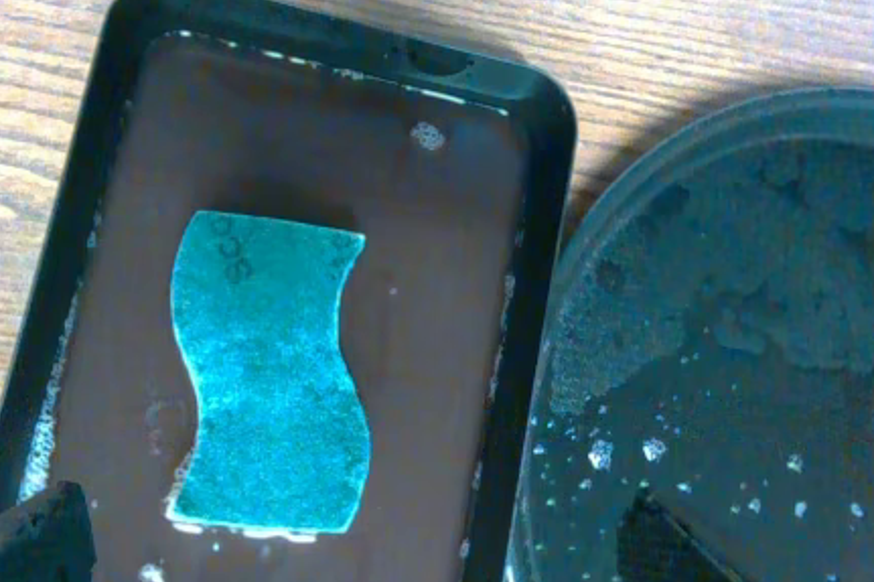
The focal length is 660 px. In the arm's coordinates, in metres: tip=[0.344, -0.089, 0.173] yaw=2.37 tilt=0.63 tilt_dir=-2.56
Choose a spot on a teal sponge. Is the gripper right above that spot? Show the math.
Teal sponge: pixel (274, 374)
Going straight down, the gripper lands at: (291, 441)
Offset right in the picture ≈ -0.007 m
Offset up in the picture ≈ 0.025 m
Picture right, in the arm's axes = (cos(yaw), sin(yaw)) = (cos(2.37), sin(2.37)) = (-0.717, 0.697)
Picture up, in the arm's axes = (-sin(yaw), cos(yaw)) = (-0.697, -0.717)
Move = offset right × picture right + offset up × picture up = -0.007 × (-0.717, 0.697) + 0.025 × (-0.697, -0.717) = (-0.012, -0.023) m
Target = tip + move = (0.344, -0.089) + (-0.012, -0.023) = (0.332, -0.112) m
Length of the move = √((-0.012)² + (-0.023)²) = 0.026 m
Lined up (within 0.02 m)? 0.026 ≥ 0.02, so no
